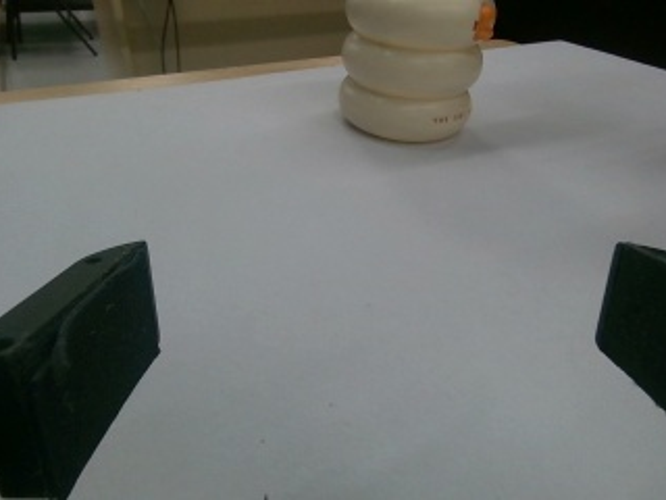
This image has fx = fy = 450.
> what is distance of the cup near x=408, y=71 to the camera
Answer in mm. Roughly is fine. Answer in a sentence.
Along the camera's viewing axis, the cup near x=408, y=71 is 302 mm out.
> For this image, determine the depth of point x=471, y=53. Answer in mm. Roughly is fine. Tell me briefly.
Measured from the camera, point x=471, y=53 is 307 mm away.
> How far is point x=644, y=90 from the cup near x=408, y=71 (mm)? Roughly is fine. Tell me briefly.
From point x=644, y=90 to the cup near x=408, y=71 it is 342 mm.
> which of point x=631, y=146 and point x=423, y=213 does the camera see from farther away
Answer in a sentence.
When point x=631, y=146 and point x=423, y=213 are compared by camera distance, the farther is point x=631, y=146.
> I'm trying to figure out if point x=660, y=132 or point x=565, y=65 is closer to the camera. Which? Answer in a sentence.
Comparing point x=660, y=132 and point x=565, y=65, the smaller distance from the camera belongs to point x=660, y=132.
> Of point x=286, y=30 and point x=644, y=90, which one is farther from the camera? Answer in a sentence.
As for point x=644, y=90 and point x=286, y=30, the farther away is point x=286, y=30.
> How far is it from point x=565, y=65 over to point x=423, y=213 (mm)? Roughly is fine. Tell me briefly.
The estimated distance from point x=423, y=213 to point x=565, y=65 is 412 mm.
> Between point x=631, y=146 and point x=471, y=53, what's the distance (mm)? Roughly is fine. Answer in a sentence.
A straight line from point x=631, y=146 to point x=471, y=53 would be 164 mm long.
